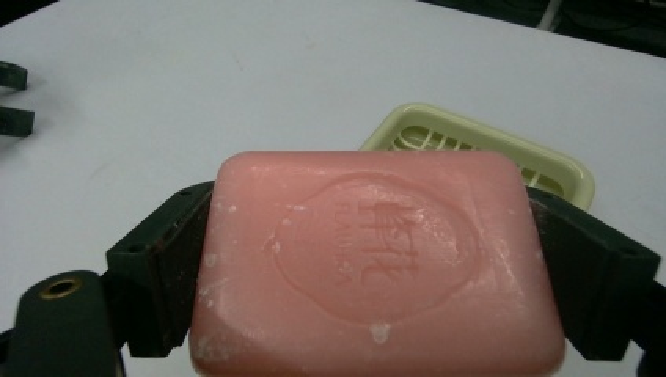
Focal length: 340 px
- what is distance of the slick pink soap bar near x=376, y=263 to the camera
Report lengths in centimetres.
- That's 6.8 centimetres.
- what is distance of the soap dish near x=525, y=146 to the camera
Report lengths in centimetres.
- That's 19.9 centimetres.
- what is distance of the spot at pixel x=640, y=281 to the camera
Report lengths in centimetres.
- That's 6.2 centimetres.
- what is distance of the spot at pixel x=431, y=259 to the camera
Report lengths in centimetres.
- That's 6.8 centimetres.
